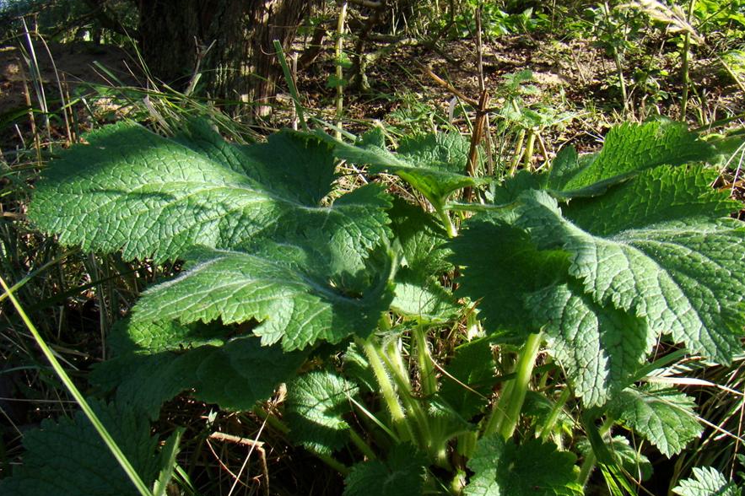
the large green leaf seen at [193, 192] depth from viewpoint: 26.3 in
